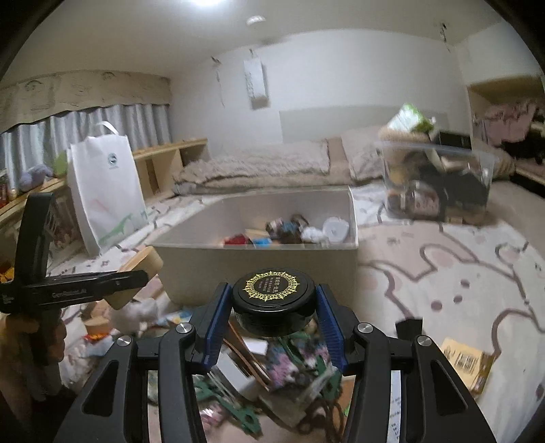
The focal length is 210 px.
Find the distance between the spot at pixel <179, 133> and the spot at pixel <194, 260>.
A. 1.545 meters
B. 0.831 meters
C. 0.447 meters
A.

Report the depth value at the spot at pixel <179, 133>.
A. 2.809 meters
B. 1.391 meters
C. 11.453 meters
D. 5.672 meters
B.

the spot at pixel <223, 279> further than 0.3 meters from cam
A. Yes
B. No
B.

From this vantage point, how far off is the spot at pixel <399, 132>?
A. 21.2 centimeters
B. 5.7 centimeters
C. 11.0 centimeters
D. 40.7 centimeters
D.

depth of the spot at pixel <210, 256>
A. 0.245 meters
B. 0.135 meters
A.

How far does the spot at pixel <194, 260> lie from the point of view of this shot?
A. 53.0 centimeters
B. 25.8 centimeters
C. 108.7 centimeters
B.

